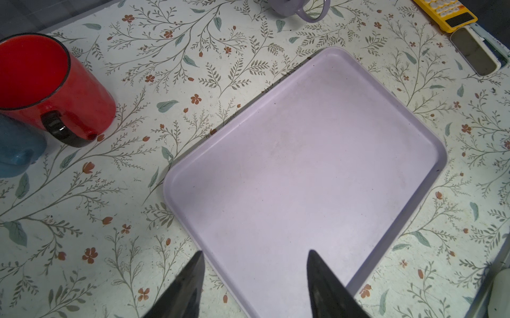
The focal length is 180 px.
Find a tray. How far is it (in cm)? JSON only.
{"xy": [317, 172], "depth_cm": 27.0}
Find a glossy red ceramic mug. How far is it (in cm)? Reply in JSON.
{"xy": [54, 95], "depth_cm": 18.1}
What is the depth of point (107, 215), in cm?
23.1
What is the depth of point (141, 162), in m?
0.253
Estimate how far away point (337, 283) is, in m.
0.071
